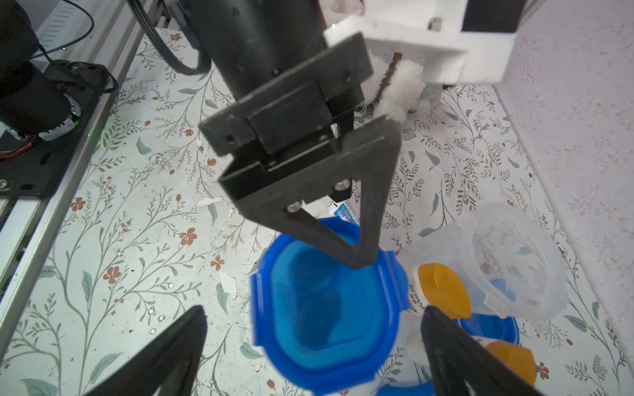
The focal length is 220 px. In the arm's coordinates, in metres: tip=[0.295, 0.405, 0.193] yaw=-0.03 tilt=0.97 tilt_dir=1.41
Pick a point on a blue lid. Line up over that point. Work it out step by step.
Blue lid: at (326, 329)
Spot straight below the gripper: (304, 320)
Offset right in the image ~ 0.013 m
Offset up in the image ~ -0.004 m
Image right, in the arm's axes = (cos(yaw), sin(yaw)) = (cos(-0.03), sin(-0.03)) = (1.000, -0.030)
Image up, in the arm's axes = (-sin(yaw), cos(yaw)) = (0.030, 1.000)
Move = offset right * image right + offset up * image up = 0.013 * (1.000, -0.030) + (-0.004) * (0.030, 1.000) = (0.013, -0.004) m
Goal = tip + move = (0.295, 0.405) + (0.013, -0.004) = (0.308, 0.401) m
Distance to move = sqrt(0.013**2 + (-0.004)**2) = 0.014 m
Lined up before moving (within 0.02 m)? 0.014 < 0.02, so yes
